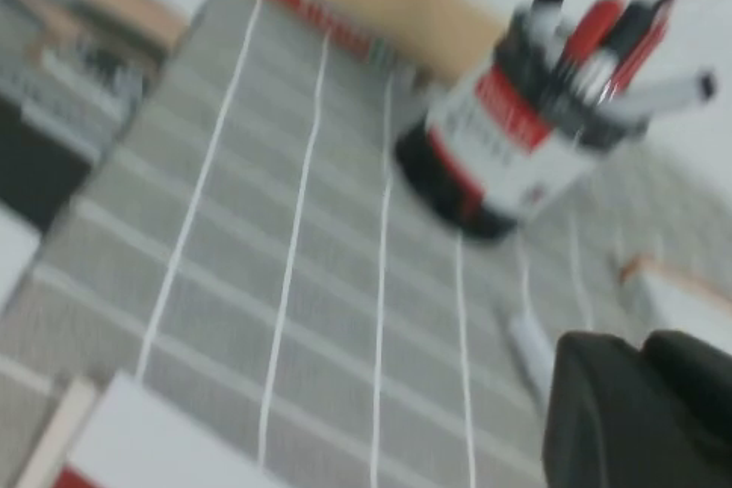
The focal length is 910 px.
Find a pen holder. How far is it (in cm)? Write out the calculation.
Location: (510, 138)
Edges: (442, 218), (569, 85)
Apparent size = √((569 - 442)² + (218 - 85)²) = 184 px
Physical size ≈ 9.5 cm
Depth = focal length × physical size / apparent size = 910 × 9.5 / 184 = 47.0 cm
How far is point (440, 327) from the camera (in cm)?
42.3
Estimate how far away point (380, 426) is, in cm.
35.3
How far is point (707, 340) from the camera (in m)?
0.556
